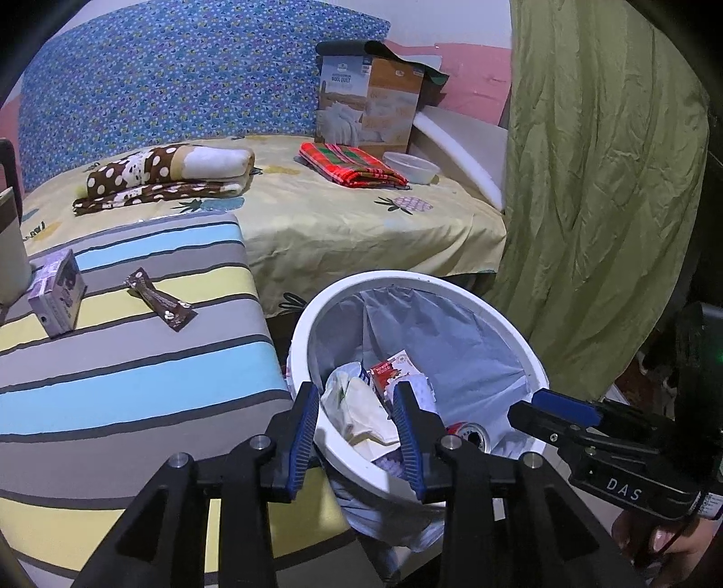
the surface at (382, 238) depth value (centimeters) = 59.7
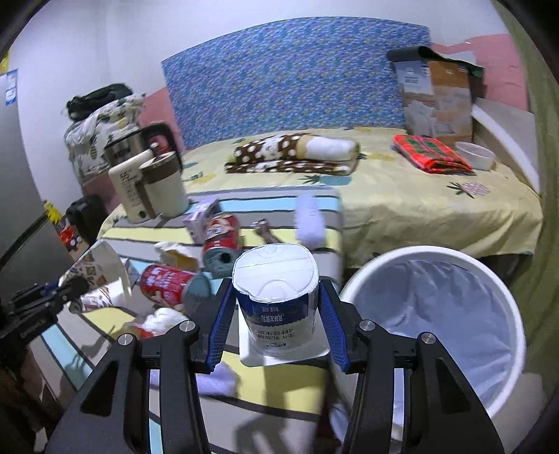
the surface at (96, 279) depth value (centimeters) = 17.4
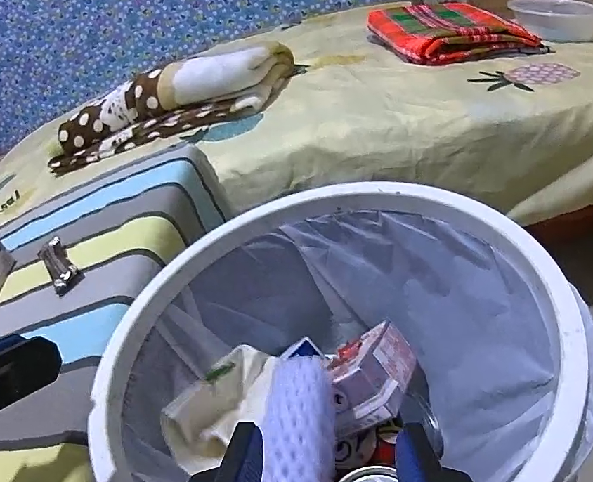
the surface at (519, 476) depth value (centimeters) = 11.1
